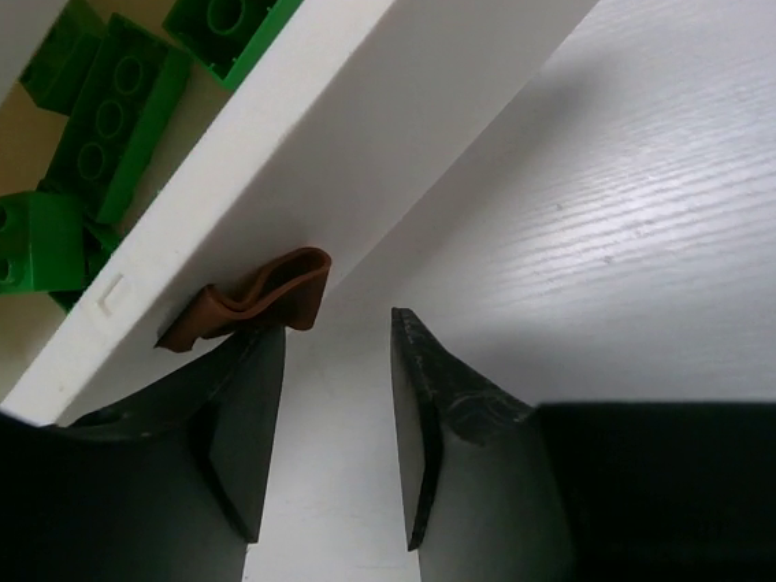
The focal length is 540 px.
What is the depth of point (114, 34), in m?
0.184
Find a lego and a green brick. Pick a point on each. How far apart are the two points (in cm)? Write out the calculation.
Lego: pixel (23, 236), depth ≈ 16.8 cm
Green brick: pixel (233, 7), depth ≈ 16.3 cm
Gap in the image plane ≈ 9.7 cm
Depth gap = 16.8 − 16.3 = 0.5 cm
Straight-line distance = √(gap in the image plane² + depth gap²) = √(9.7² + 0.5²) = 9.7 cm
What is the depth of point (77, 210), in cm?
18.6
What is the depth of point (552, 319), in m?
0.211
